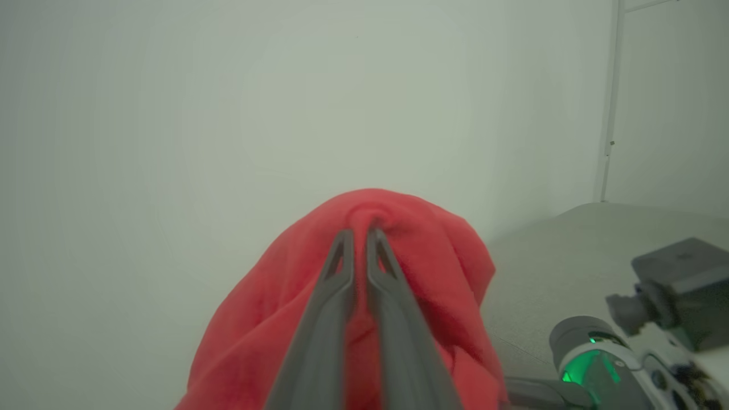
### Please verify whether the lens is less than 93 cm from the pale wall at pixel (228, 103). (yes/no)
yes

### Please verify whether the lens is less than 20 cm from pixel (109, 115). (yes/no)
no

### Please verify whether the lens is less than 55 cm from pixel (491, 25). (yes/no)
no

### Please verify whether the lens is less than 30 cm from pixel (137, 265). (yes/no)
no

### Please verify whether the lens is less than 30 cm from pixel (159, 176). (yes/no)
no

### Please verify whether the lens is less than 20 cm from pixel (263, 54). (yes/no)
no

